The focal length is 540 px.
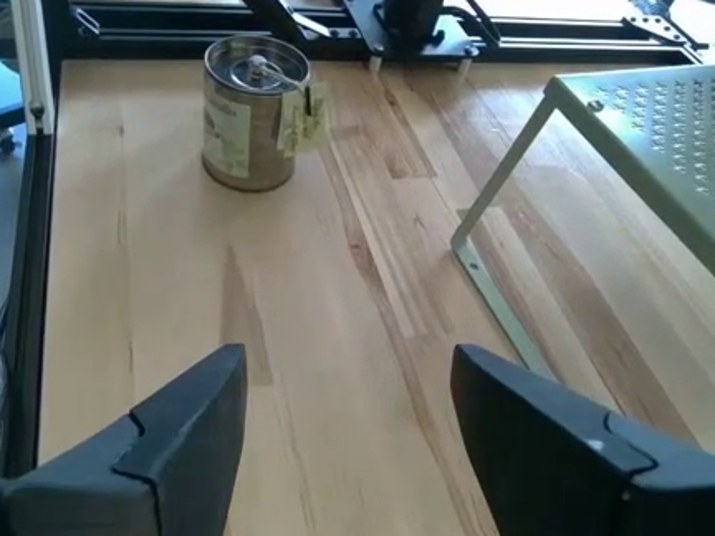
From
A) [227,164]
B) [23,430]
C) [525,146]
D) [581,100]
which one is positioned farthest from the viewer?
[227,164]

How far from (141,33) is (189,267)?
0.281m

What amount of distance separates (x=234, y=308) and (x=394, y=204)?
0.559 ft

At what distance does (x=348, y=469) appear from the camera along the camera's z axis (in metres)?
0.309

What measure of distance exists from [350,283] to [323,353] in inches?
2.45

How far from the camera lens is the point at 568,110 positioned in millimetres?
321

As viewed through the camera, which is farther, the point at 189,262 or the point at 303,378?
the point at 189,262

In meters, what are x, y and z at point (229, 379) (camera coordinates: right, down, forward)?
(-0.021, 0.018, 0.086)

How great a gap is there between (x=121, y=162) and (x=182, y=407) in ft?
1.295

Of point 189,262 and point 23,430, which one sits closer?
point 23,430

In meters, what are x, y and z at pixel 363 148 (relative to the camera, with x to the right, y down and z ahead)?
(0.004, -0.109, 0.491)

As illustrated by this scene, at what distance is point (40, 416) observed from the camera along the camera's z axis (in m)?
0.284

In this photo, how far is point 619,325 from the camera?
1.396 ft

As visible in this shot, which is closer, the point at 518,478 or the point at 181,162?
the point at 518,478

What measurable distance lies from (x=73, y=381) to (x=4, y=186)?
1.368 metres

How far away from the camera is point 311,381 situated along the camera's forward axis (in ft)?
1.106

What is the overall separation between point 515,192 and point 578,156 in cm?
10.6

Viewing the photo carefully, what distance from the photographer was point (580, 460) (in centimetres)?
6.8

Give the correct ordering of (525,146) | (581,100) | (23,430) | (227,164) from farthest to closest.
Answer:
1. (227,164)
2. (525,146)
3. (581,100)
4. (23,430)

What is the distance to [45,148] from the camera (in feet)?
1.337

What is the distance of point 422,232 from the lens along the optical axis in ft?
1.447

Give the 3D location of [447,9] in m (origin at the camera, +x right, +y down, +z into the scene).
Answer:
(0.099, -0.288, 0.608)

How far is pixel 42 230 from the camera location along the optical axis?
358mm
